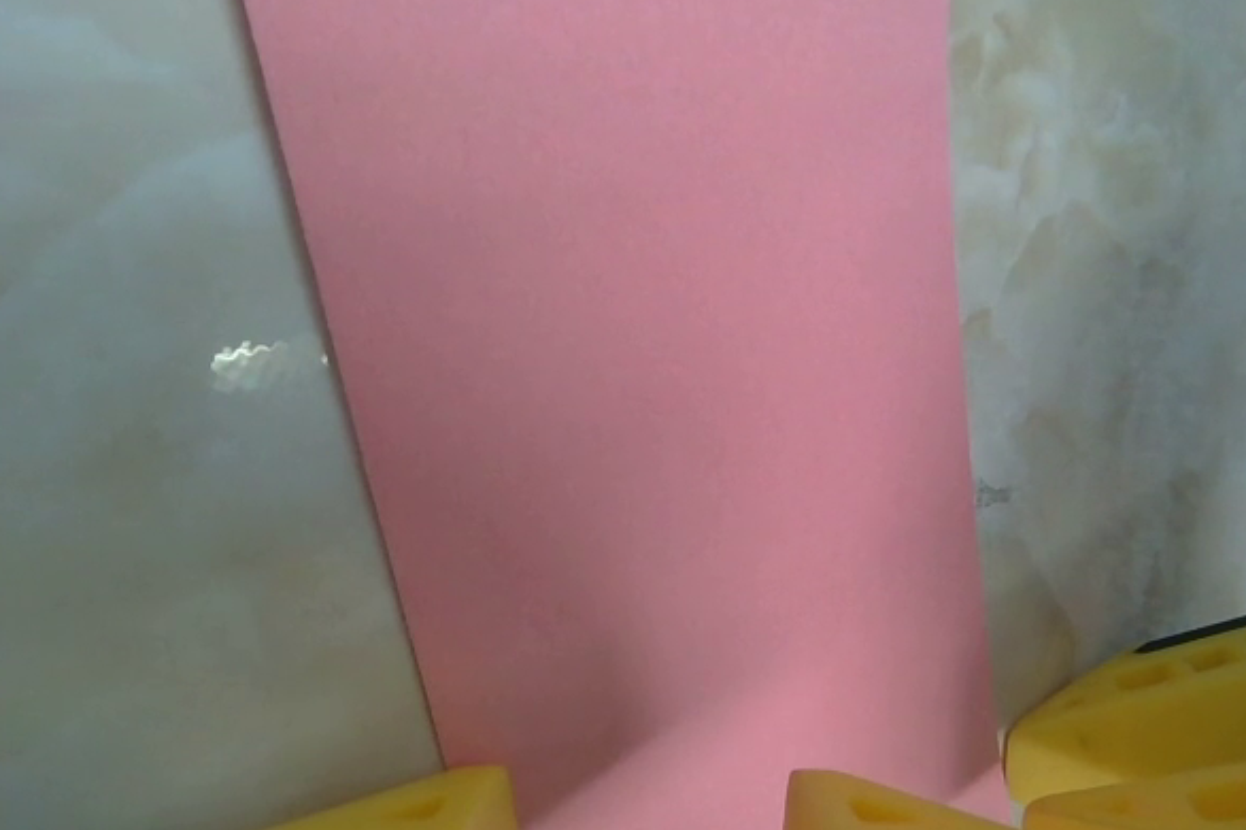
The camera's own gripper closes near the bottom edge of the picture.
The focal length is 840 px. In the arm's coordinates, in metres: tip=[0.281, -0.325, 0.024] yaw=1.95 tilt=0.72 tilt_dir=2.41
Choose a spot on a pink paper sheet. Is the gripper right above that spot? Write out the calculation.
Pink paper sheet: pixel (626, 226)
Where the gripper would land: (593, 772)
Gap right in the picture ≈ 0.004 m
Gap up in the picture ≈ 0.064 m
Picture right, in the arm's axes = (cos(yaw), sin(yaw)) = (cos(1.95), sin(1.95)) = (-0.370, 0.929)
Picture up, in the arm's axes = (-sin(yaw), cos(yaw)) = (-0.929, -0.370)
Move = gap right × picture right + gap up × picture up = 0.004 × (-0.370, 0.929) + 0.064 × (-0.929, -0.370) = (-0.061, -0.020) m
New position = tip + move = (0.281, -0.325) + (-0.061, -0.020) = (0.220, -0.345) m
Length of the move = √((-0.061)² + (-0.020)²) = 0.064 m
Lined up (within 0.02 m)? 0.064 ≥ 0.02, so no
